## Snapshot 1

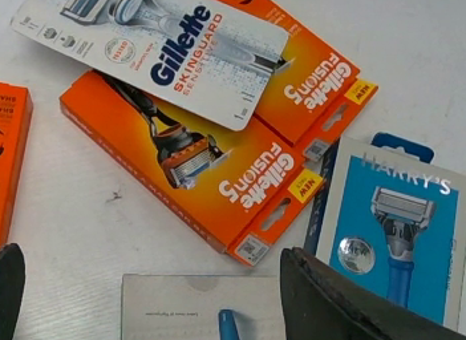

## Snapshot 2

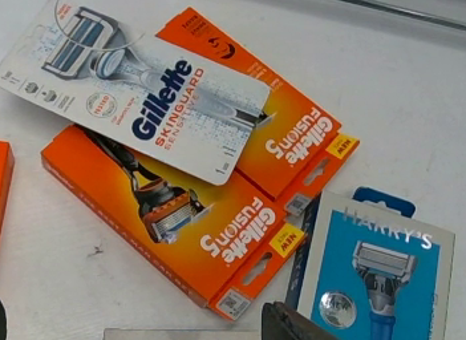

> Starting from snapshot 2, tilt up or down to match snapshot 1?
Down.
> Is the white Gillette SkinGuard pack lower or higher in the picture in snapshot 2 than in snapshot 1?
Lower.
